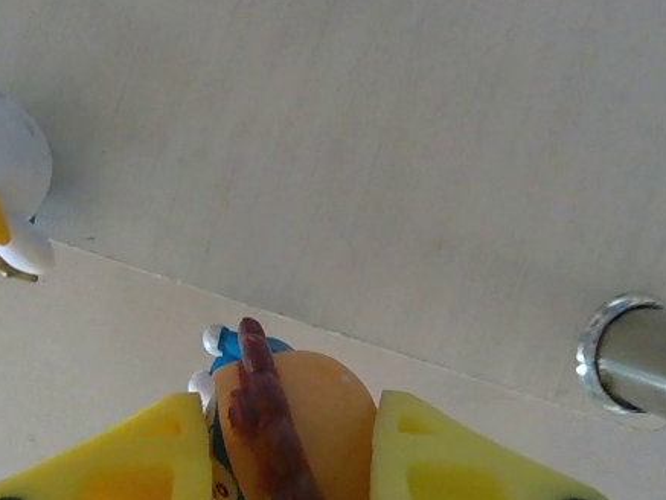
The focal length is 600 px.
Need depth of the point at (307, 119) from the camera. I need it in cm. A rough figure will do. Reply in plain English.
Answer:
The point at (307, 119) sits 14 cm from the camera.
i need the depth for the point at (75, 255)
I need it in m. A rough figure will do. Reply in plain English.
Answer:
The camera sees the point at (75, 255) at a depth of 0.19 m.
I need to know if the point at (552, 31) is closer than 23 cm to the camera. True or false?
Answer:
True.
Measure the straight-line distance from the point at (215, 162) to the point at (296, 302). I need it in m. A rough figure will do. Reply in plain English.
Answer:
The point at (215, 162) and the point at (296, 302) sit about 0.04 m from each other.
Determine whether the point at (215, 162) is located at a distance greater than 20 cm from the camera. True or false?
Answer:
False.
